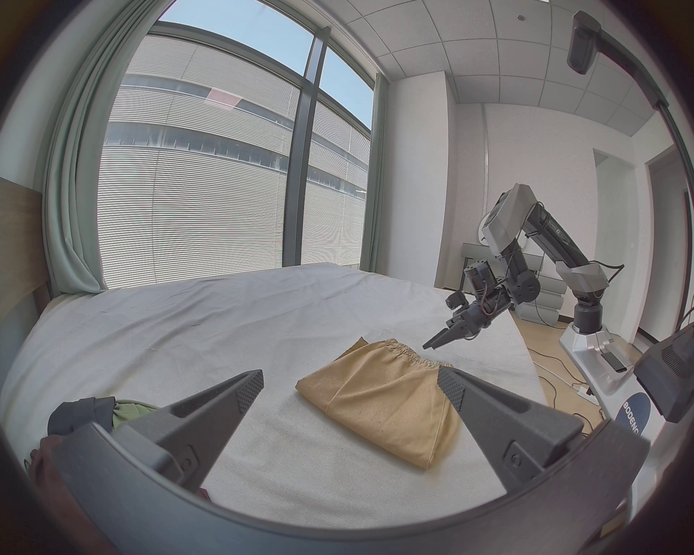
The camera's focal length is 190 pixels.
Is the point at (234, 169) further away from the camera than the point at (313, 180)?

No.

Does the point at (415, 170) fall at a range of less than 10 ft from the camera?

Yes.

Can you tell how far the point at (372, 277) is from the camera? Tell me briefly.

Depth: 4.3 ft.

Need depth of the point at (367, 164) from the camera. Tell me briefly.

About 6.9 ft from the camera.

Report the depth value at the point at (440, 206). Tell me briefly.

The camera is 5.9 ft from the point at (440, 206).

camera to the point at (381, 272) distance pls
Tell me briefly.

Its depth is about 7.4 ft.

